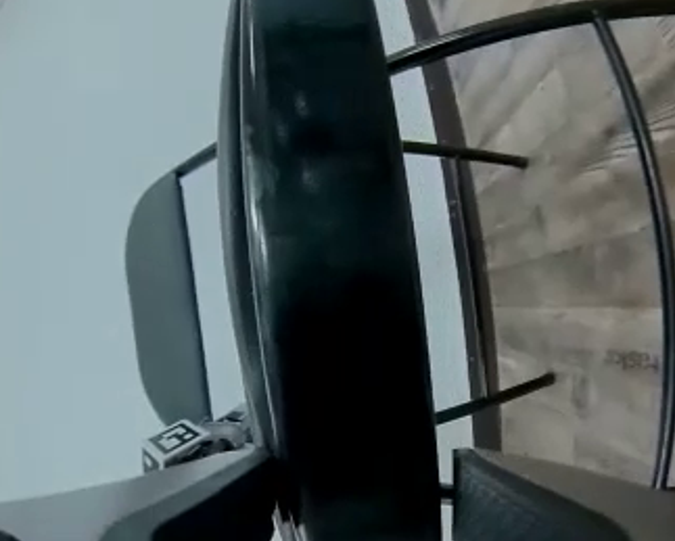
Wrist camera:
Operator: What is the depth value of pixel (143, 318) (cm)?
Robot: ~48.6 cm
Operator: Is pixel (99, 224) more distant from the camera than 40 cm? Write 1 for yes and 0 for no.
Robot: 1
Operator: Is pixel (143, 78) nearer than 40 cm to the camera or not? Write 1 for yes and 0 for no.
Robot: 0
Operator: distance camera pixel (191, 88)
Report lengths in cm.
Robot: ~86.5 cm
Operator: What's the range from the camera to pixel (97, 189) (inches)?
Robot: ~30.9 in
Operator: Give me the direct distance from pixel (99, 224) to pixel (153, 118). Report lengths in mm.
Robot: ~347 mm
